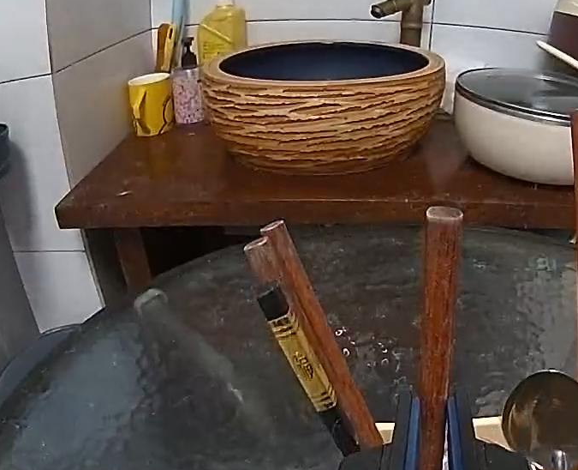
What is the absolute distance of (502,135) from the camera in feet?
2.161

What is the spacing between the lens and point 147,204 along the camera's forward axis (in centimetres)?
72.1

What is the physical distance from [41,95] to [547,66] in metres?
0.939

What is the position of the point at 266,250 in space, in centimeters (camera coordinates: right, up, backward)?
(-0.6, -0.4, -14.6)

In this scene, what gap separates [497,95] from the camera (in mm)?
672

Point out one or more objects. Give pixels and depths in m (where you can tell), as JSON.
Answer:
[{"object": "wooden stand", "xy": [266, 198], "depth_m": 0.700}, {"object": "round glass table", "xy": [121, 451]}, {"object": "ribbed basin", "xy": [324, 99], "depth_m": 0.654}, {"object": "brown wooden chopstick", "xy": [439, 314], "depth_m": 0.106}, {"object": "white lidded pot", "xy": [545, 121], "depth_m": 0.614}, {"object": "metal spoon", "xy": [553, 414], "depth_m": 0.150}]

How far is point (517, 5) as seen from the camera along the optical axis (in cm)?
93.1

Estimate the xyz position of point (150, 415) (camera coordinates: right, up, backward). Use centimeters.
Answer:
(-11.5, -13.6, -38.9)

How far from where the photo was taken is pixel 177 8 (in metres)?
0.995

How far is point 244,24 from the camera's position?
3.282 feet

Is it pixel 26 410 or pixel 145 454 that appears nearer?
pixel 145 454

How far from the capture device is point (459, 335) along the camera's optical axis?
44.0 cm

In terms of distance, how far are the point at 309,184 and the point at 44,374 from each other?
17.00 inches

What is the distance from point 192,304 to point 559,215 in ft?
1.618

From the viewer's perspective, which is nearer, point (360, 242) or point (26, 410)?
point (26, 410)

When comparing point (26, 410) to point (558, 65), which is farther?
point (558, 65)

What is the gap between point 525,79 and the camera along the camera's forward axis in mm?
754

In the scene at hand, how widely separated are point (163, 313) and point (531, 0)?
0.922 metres
